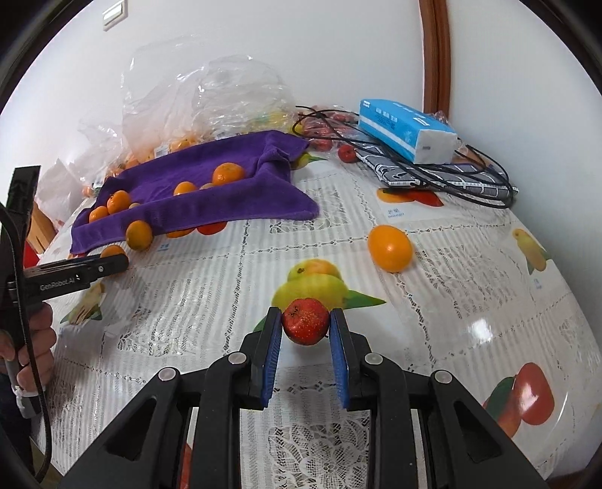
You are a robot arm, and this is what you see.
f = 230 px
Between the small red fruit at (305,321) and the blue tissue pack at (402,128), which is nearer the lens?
small red fruit
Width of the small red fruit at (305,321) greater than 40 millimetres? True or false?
False.
